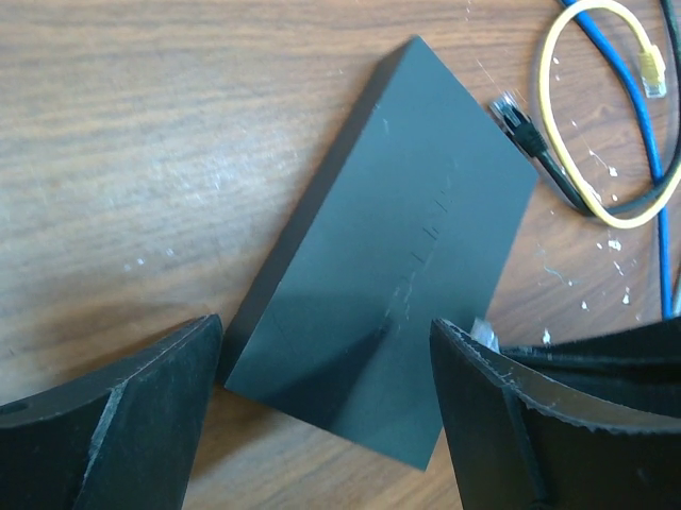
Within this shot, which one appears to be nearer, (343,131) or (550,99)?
(343,131)

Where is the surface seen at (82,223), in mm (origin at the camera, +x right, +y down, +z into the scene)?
(-86, -11, 133)

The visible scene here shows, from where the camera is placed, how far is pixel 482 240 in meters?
0.193

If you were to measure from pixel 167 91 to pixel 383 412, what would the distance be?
14.5 cm

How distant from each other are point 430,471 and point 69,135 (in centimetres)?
21.3

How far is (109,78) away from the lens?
5.37 inches

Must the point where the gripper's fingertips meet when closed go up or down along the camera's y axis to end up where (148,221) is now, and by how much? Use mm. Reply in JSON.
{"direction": "up", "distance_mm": 37}

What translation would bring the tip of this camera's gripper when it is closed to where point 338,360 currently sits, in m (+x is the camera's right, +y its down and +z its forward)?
(0.005, 0.014, 0.005)

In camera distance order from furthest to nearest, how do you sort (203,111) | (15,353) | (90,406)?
(203,111) → (15,353) → (90,406)

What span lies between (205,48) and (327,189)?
0.227 ft

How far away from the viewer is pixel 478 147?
0.631 ft

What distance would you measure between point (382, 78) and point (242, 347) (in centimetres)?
12.4

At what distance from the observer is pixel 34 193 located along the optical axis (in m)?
0.126

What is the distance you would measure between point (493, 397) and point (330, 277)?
3.06 inches

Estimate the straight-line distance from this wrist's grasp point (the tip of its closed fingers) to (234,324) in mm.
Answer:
34

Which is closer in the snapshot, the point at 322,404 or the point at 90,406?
the point at 90,406

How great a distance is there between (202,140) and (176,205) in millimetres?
26

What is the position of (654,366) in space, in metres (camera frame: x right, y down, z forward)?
(0.113, 0.040, 0.151)

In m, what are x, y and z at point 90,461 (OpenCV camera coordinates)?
(-0.045, 0.035, 0.071)

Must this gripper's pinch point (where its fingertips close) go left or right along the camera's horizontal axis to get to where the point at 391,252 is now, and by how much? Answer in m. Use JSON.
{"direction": "right", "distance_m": 0.026}

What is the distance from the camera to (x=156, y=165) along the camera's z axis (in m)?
0.144

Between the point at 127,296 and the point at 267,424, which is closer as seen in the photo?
the point at 127,296

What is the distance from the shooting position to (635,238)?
0.323 meters

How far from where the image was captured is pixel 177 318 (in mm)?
148

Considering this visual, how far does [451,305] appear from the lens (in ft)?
0.601

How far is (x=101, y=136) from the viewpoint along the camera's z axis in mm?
135

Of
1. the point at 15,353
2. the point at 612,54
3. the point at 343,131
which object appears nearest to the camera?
the point at 15,353
